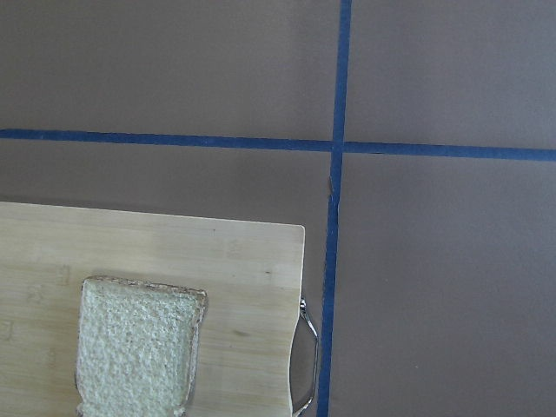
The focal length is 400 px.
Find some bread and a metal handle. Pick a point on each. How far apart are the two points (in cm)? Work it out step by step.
Bread: at (137, 325), depth: about 35.4 cm
Metal handle: at (304, 314), depth: about 35.8 cm
Gap in the image plane: about 14.7 cm
Depth gap = 35.8 - 35.4 = 0.4 cm
Total distance = sqrt(gap in the image plane^2 + depth gap^2) = sqrt(14.7^2 + 0.4^2) = 14.7 cm
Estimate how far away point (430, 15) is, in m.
0.37
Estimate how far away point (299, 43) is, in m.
0.38
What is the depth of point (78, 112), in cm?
39.8
